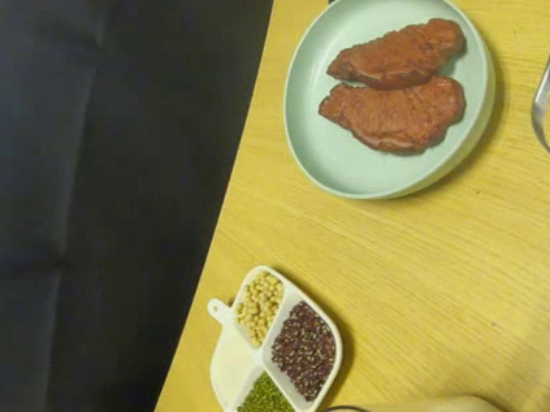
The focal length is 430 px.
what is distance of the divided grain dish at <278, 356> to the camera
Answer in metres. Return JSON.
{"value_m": 0.341}
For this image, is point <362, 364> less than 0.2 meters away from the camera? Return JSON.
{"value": false}
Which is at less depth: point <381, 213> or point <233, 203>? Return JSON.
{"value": "point <381, 213>"}
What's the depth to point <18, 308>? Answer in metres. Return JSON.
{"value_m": 0.509}
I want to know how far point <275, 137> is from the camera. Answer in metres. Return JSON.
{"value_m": 0.450}
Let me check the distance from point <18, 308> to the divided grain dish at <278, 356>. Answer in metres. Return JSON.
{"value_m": 0.410}
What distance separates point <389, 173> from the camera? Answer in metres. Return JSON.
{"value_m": 0.294}
